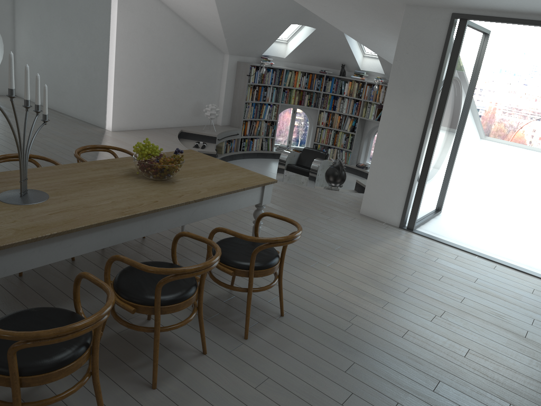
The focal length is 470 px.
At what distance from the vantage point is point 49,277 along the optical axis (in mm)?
3403

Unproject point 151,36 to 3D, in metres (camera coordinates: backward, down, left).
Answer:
(-8.11, -2.63, 2.05)

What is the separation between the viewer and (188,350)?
2.85 m

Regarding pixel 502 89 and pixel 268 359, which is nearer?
pixel 268 359

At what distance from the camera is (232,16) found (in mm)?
7853

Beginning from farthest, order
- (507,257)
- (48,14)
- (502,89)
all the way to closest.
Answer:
(502,89)
(48,14)
(507,257)

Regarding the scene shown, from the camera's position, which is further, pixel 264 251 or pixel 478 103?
pixel 478 103

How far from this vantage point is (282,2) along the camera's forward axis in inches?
312

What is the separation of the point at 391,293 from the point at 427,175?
184 cm

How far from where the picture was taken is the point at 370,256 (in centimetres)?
462

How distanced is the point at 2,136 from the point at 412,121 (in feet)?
18.6

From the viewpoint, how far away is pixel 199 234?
4.50 m

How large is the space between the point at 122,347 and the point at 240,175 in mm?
1569

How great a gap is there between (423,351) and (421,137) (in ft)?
8.81

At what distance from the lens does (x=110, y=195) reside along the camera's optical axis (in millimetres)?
2925

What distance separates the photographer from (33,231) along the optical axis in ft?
7.57

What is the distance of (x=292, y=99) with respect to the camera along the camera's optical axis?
10547 millimetres

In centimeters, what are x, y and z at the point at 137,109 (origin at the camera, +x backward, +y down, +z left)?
(-833, -141, 236)

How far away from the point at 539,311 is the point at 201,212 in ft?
9.99

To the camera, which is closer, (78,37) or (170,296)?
(170,296)

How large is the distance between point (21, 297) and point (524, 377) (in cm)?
338

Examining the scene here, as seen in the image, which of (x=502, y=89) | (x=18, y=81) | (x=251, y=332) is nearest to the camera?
(x=251, y=332)

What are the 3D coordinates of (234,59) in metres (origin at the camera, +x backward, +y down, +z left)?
(-9.75, -2.69, 0.74)
